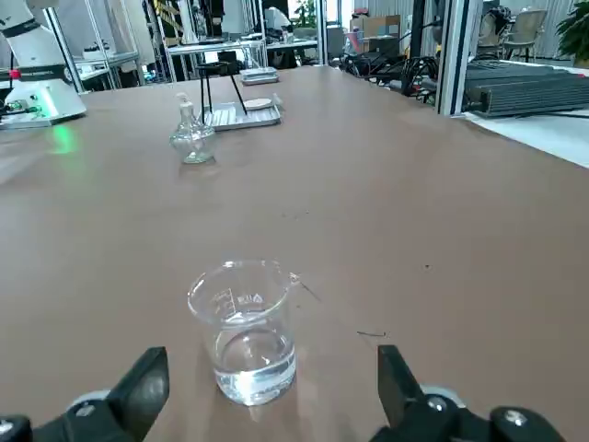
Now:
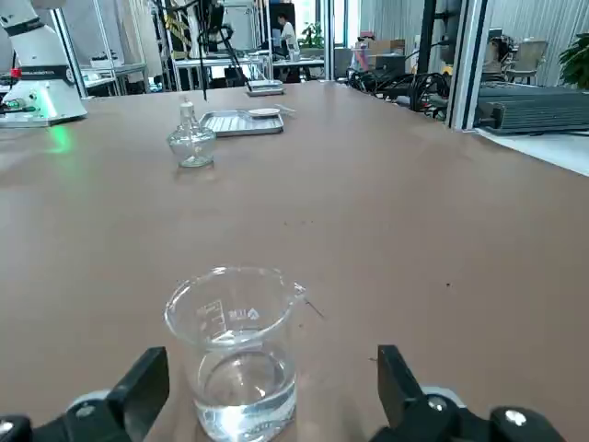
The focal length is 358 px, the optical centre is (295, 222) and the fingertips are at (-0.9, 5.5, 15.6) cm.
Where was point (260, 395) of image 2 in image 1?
[266, 363]
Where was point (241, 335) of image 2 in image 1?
[248, 316]
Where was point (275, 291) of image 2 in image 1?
[275, 279]
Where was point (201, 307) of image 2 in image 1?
[215, 294]
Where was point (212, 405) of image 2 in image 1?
[228, 372]
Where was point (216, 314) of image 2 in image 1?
[227, 299]
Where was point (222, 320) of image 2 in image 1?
[232, 304]
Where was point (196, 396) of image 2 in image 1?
[215, 365]
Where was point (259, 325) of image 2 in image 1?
[262, 307]
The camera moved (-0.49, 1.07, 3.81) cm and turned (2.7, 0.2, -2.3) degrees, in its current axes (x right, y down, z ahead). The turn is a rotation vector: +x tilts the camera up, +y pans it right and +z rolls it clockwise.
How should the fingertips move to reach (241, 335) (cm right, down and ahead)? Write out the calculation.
Match in image 1: (248, 316)
Lens distortion: small
Without the rotation = (248, 316) rotated by (-2.7, -0.2, 2.3) degrees = (242, 332)
Parallax in y = 332 - 335 = -3 px, too small to triangulate
Depth by eye ≈ 19.6 cm
Right of the camera = (x - centre x) × depth / focal length = (241 - 295) × 19.6 / 358 = -3.0 cm
Down from the camera = (y - centre y) × depth / focal length = (335 - 222) × 19.6 / 358 = 6.2 cm
Offset = (right, down, depth) - fingertips = (-3.0, 6.2, 19.6) - (-0.9, 5.5, 15.6) = (-2.1, 0.7, 4.0) cm
Is that point where the fingertips would close? no
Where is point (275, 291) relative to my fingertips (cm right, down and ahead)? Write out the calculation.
Match in image 1: (275, 279)
Lens distortion: small
Without the rotation = (275, 279) rotated by (-2.7, -0.2, 2.3) degrees = (271, 296)
Parallax in y = 296 - 291 = 5 px, too small to triangulate
Depth by eye ≈ 20.1 cm
Right of the camera = (x - centre x) × depth / focal length = (275 - 295) × 20.1 / 358 = -1.1 cm
Down from the camera = (y - centre y) × depth / focal length = (291 - 222) × 20.1 / 358 = 3.9 cm
Offset = (right, down, depth) - fingertips = (-1.1, 3.9, 20.1) - (-0.9, 5.5, 15.6) = (-0.2, -1.6, 4.5) cm
Is that point where the fingertips would close? no
